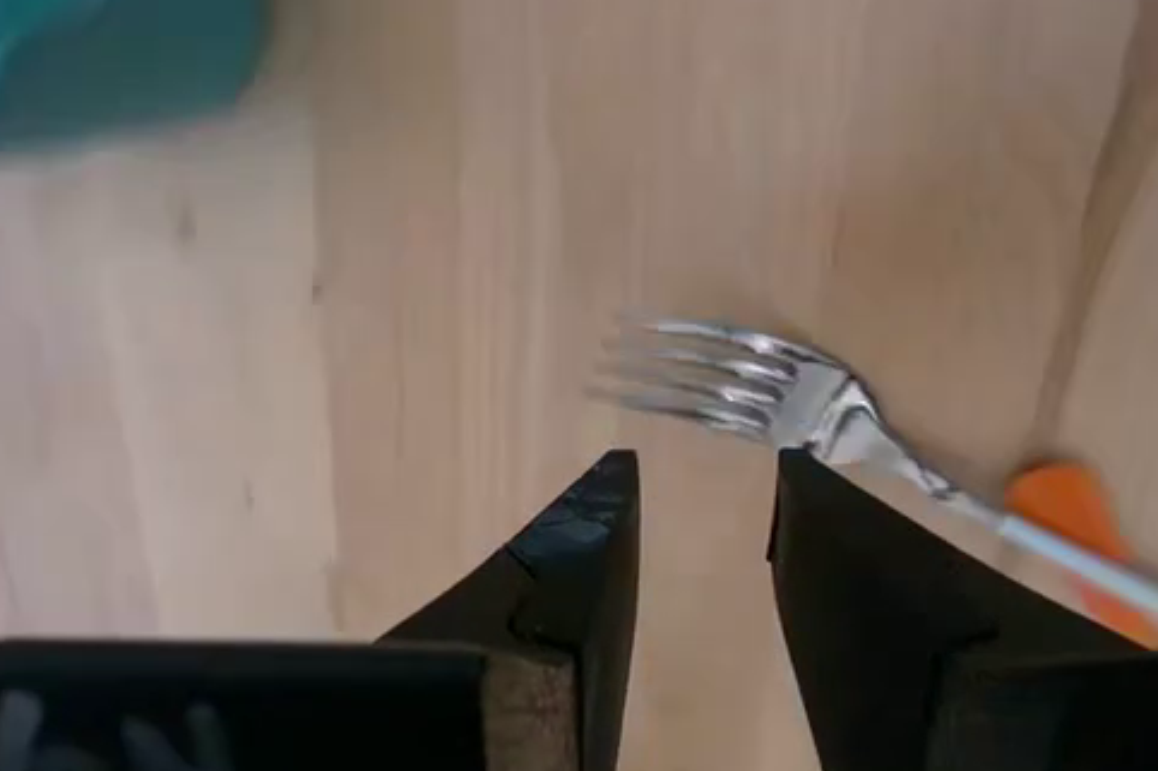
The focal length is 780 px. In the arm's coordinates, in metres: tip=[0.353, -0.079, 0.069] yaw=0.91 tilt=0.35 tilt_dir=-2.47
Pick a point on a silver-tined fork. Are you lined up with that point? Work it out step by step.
Silver-tined fork: at (719, 375)
Going straight down, the gripper lands at: (779, 363)
Error right in the image ≈ -0.014 m
Error up in the image ≈ -0.005 m
Image right, in the arm's axes = (cos(yaw), sin(yaw)) = (cos(0.91), sin(0.91)) = (0.614, 0.790)
Image up, in the arm's axes = (-sin(yaw), cos(yaw)) = (-0.790, 0.614)
Move = error right × image right + error up × image up = -0.014 × (0.614, 0.790) + (-0.005) × (-0.790, 0.614) = (-0.005, -0.014) m
New position = tip + move = (0.353, -0.079) + (-0.005, -0.014) = (0.348, -0.093) m
Length of the move = √((-0.005)² + (-0.014)²) = 0.015 m
Lined up (within 0.02 m)? 0.015 < 0.02, so yes
